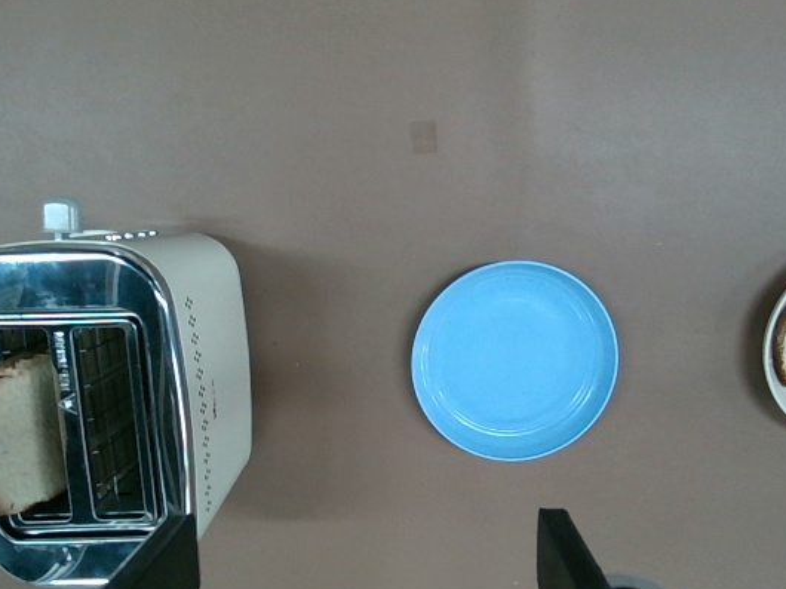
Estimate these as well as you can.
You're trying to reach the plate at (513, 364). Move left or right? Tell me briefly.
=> From what I can see, right.
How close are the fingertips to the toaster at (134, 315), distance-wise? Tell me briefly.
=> The toaster at (134, 315) is 27.6 centimetres away.
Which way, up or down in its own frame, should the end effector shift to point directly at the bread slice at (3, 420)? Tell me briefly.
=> It's down in the gripper's frame.
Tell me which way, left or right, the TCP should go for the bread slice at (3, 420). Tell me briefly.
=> Left, as far as I can tell.
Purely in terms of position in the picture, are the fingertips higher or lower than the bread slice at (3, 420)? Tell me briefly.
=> In the picture, the fingertips appear lower than the bread slice at (3, 420).
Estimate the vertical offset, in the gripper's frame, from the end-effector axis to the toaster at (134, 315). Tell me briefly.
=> You'd move 3.9 centimetres up.
